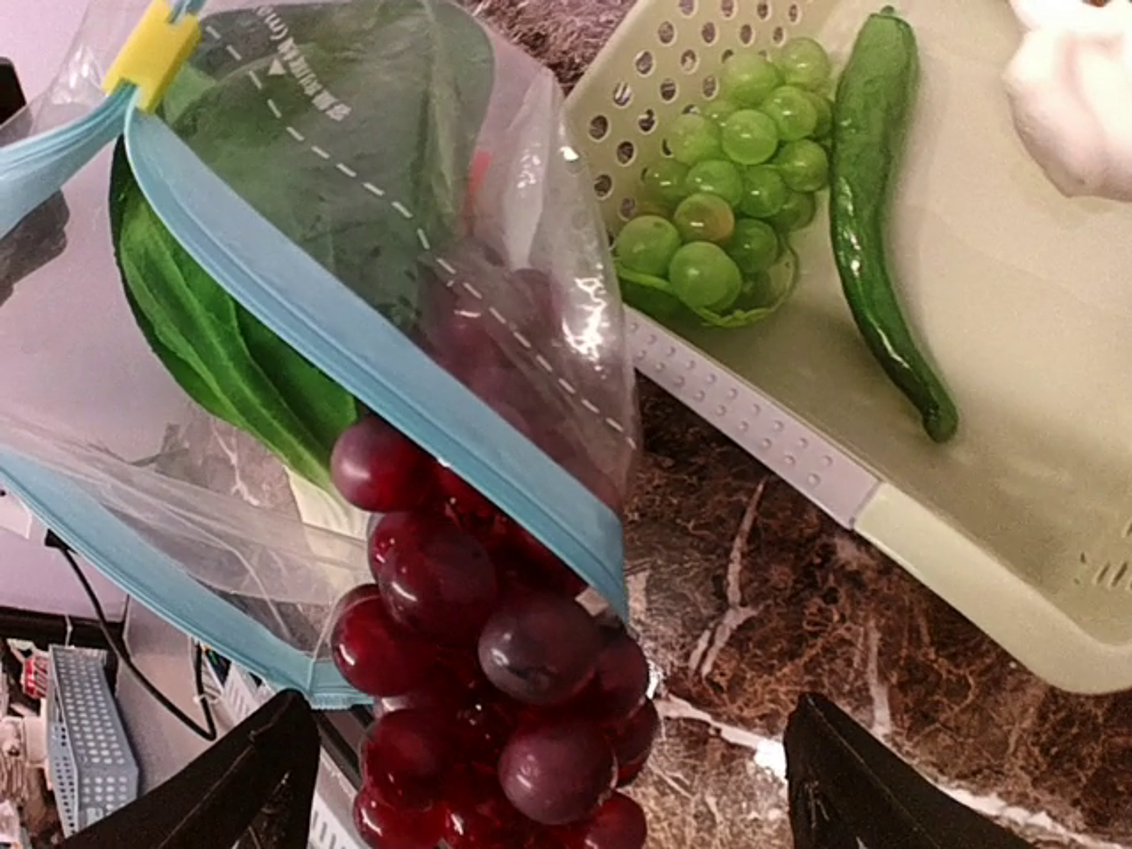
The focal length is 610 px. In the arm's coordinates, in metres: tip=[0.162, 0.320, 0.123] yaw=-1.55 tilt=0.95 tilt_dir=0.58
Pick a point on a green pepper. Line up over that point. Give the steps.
Green pepper: pixel (874, 105)
Where the gripper would land: (551, 733)
Gap right in the picture ≈ 0.077 m
Gap up in the picture ≈ 0.173 m
Picture right, in the arm's axes = (cos(yaw), sin(yaw)) = (cos(-1.55), sin(-1.55)) = (0.021, -1.000)
Picture up, in the arm's axes = (-sin(yaw), cos(yaw)) = (1.000, 0.021)
Move = gap right × picture right + gap up × picture up = 0.077 × (0.021, -1.000) + 0.173 × (1.000, 0.021) = (0.175, -0.073) m
New position = tip + move = (0.162, 0.320) + (0.175, -0.073) = (0.337, 0.247) m
Distance to move = √(0.175² + (-0.073)²) = 0.190 m
Lined up before the move (within 0.02 m)? 0.190 ≥ 0.02, so no
